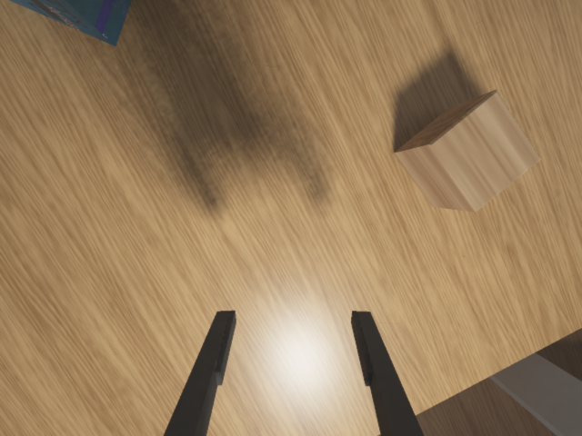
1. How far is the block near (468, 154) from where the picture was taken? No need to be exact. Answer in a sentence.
The picture puts the block near (468, 154) at a depth of 18 centimetres.
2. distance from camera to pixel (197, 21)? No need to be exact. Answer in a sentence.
As far as I can tell, pixel (197, 21) is 21 centimetres from the camera.
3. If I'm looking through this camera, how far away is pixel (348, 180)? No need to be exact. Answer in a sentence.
Pixel (348, 180) appears at a camera distance of 23 centimetres.
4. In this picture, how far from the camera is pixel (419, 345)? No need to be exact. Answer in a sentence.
The picture puts pixel (419, 345) at a depth of 25 centimetres.
